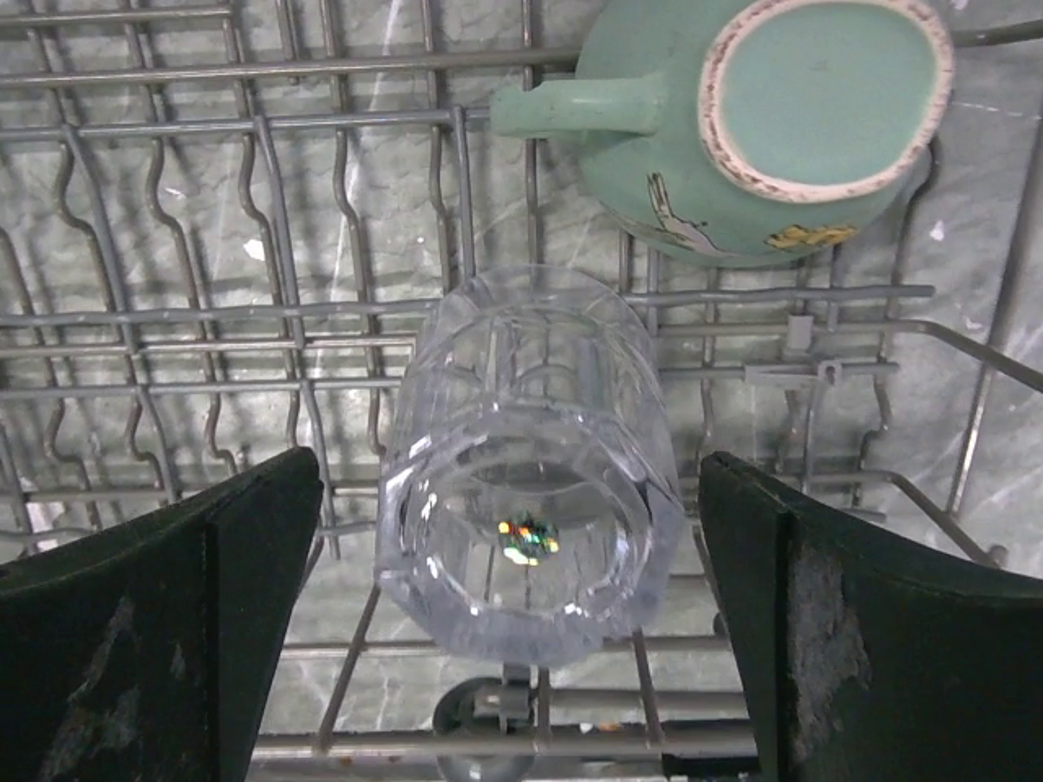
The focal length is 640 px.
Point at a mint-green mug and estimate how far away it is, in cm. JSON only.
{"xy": [747, 131], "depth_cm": 13.0}
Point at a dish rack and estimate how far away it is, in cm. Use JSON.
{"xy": [157, 365], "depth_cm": 23.0}
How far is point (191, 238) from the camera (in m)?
0.212
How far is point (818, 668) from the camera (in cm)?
8.8
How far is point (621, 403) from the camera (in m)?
0.141
